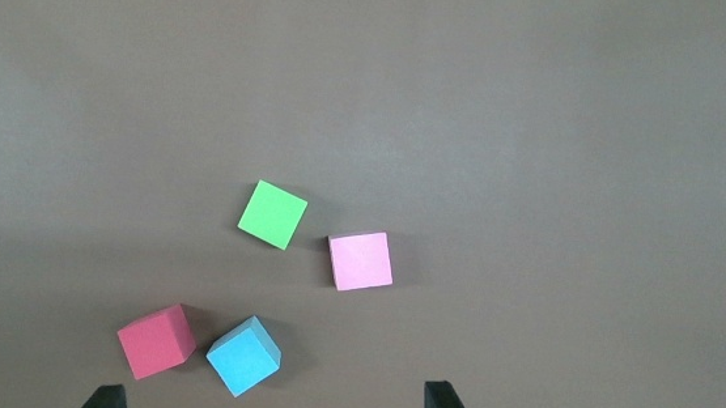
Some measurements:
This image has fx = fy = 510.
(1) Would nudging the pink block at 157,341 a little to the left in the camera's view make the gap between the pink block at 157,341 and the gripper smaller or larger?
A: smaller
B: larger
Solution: B
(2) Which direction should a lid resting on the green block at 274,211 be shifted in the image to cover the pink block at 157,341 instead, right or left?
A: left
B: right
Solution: A
